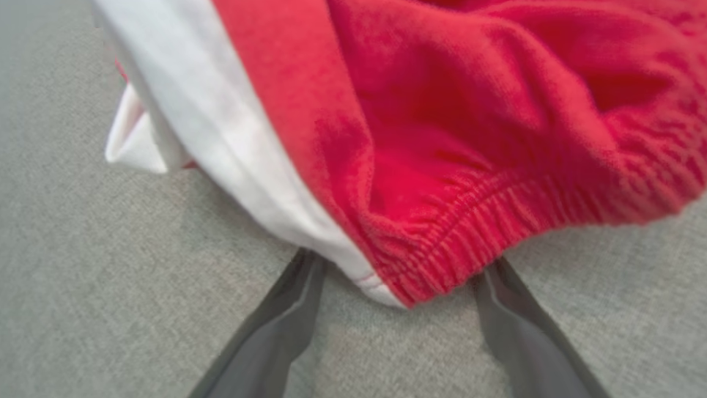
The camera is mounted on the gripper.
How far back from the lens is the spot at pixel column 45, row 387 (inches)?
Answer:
4.4 inches from the camera.
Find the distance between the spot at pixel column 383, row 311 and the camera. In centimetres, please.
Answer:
Estimated at 9.1 centimetres.
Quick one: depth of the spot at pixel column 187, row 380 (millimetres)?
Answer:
I'd say 96 millimetres.
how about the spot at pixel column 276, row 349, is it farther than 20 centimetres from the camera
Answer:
no
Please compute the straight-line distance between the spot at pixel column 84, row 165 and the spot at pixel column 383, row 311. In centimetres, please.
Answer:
Looks like 14.8 centimetres.
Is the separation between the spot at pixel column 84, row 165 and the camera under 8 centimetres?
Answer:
no
